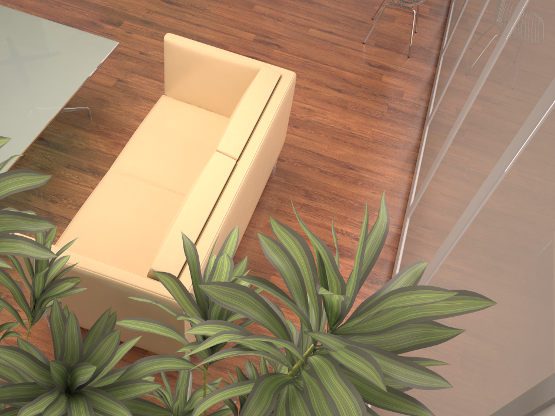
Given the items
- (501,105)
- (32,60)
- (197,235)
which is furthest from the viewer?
(32,60)

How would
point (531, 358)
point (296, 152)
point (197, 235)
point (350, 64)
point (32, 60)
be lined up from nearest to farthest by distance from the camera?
point (531, 358) < point (197, 235) < point (32, 60) < point (296, 152) < point (350, 64)

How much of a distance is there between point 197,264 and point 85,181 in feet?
7.34

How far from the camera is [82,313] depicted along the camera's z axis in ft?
8.40

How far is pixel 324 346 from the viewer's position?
1.13 m

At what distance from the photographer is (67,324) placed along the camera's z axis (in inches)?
53.3

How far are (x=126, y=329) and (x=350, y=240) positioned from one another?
1650 mm

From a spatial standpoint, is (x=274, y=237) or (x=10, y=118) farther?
(x=274, y=237)

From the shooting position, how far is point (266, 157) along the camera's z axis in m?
3.14

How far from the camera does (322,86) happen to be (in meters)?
4.58

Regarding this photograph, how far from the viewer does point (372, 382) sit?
0.87 metres

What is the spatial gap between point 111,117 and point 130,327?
271 cm

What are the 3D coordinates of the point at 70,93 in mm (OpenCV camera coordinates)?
(-1268, -697, 3274)

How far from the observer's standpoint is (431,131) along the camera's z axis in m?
3.94

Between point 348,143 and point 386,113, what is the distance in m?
0.54

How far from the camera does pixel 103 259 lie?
2713mm

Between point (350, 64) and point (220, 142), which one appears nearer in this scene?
point (220, 142)

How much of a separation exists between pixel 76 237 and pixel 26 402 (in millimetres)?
1355

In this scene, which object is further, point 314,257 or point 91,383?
point 314,257

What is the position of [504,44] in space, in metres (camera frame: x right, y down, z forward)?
(1.07, -0.76, 2.54)

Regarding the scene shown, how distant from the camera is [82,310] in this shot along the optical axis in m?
2.53

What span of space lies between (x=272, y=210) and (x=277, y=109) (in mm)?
798

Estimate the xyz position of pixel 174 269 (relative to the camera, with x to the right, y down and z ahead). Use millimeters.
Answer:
(-451, 270, 2266)
